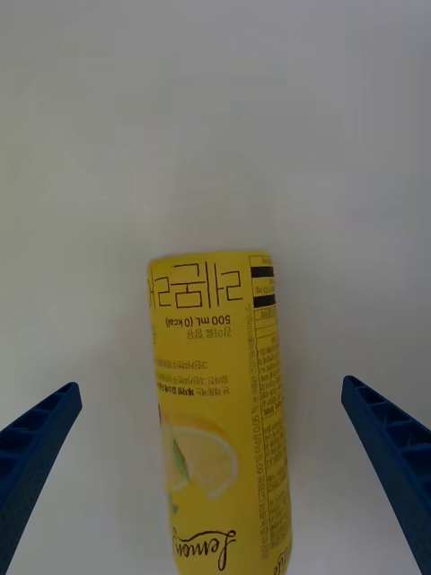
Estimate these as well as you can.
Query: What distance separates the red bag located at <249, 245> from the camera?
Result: Can't see any red bag.
Query: How far away does the PET bottle located at <224, 413> sit from the point where this was shot?
Result: Approximately 15.0 cm.
Query: Tell me how far into the scene point <73, 359> sits, measured from the camera.
Result: Approximately 23.4 cm.
Query: Of point <40, 95> and point <371, 531>, which has the smaller depth?
Result: Point <371, 531>.
